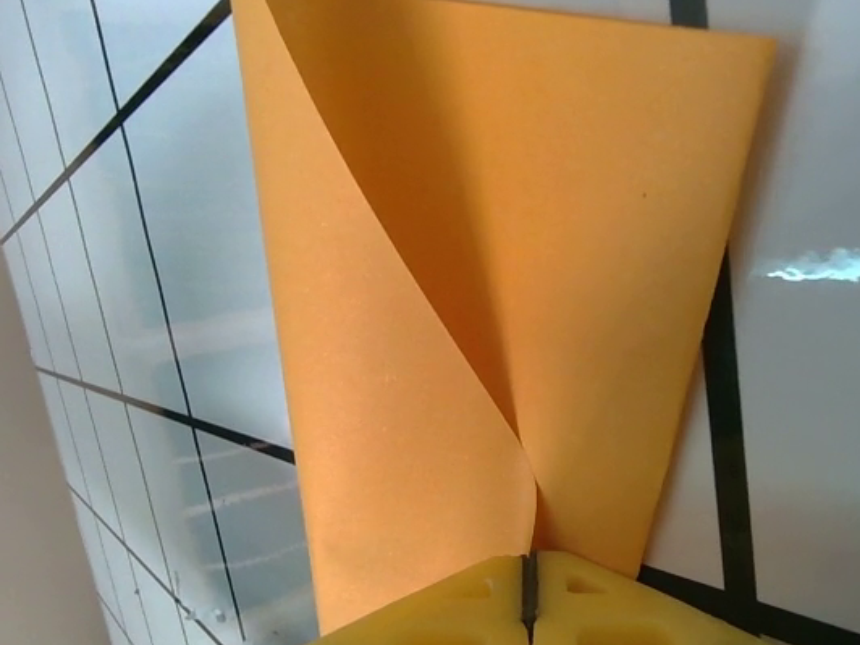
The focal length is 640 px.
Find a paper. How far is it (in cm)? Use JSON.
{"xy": [497, 186], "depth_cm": 8.4}
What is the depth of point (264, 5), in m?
0.09
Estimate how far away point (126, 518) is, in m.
0.36
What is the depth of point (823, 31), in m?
0.05
